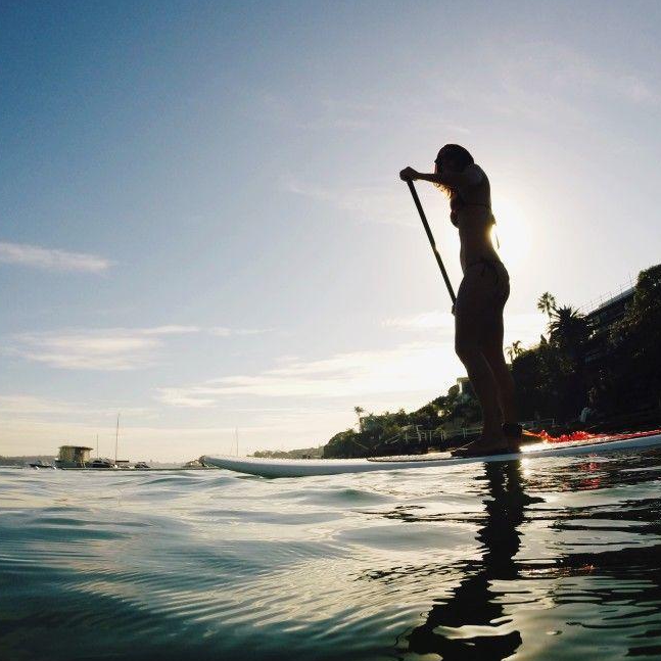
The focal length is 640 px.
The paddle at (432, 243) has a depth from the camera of 154.1in.
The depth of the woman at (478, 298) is 124.6in.
